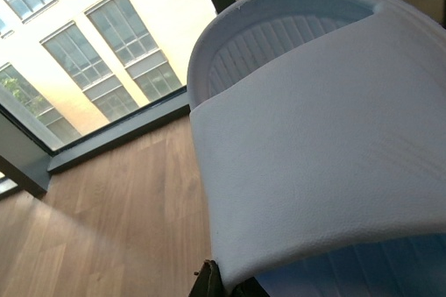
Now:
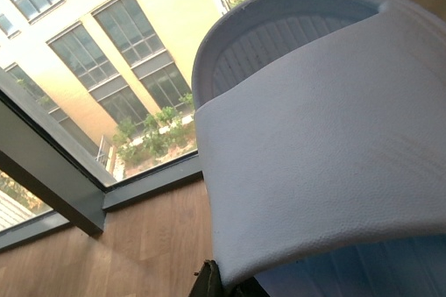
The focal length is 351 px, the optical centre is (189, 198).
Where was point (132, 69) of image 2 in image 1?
[126, 69]
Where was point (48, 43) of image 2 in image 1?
[42, 42]
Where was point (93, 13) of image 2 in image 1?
[86, 12]
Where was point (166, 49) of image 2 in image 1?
[159, 48]
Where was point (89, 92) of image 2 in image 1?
[83, 92]
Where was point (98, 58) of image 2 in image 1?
[92, 58]
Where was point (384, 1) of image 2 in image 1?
moved
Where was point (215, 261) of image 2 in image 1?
on the gripper
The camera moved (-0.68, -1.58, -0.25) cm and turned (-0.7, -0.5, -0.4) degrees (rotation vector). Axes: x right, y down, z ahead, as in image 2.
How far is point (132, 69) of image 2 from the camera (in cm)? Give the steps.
Match in image 1: (126, 69)
Lens distortion: small
With the camera's turn undone = (126, 69) rotated by (0.7, 0.5, 0.4) degrees = (130, 64)
Shift in y = 64 − 69 = -5 px, too small to triangulate
Depth by eye ≈ 104.1 cm
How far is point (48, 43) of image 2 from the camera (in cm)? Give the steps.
Match in image 1: (42, 42)
Lens distortion: small
With the camera's turn undone = (42, 42) rotated by (0.7, 0.5, 0.4) degrees = (46, 36)
Shift in y = 36 − 43 = -7 px, too small to triangulate
Depth by eye ≈ 96.0 cm
